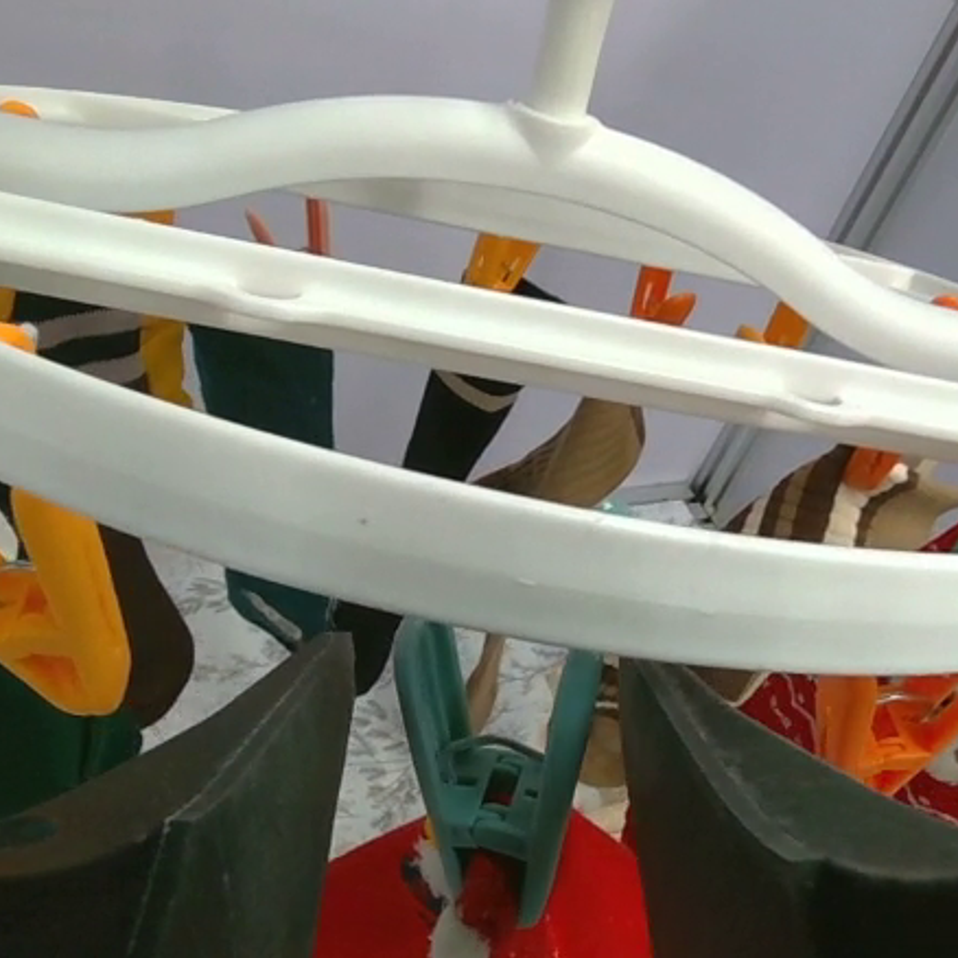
1. To blur out the orange clip near (22,606) for privacy, which half of the image should I blur, right or left?
left
2. To put a marker next to the teal clip near (493,781) on the side farthest from the orange clip near (22,606), should it go on the left or right of the teal clip near (493,781) in the photo?
right
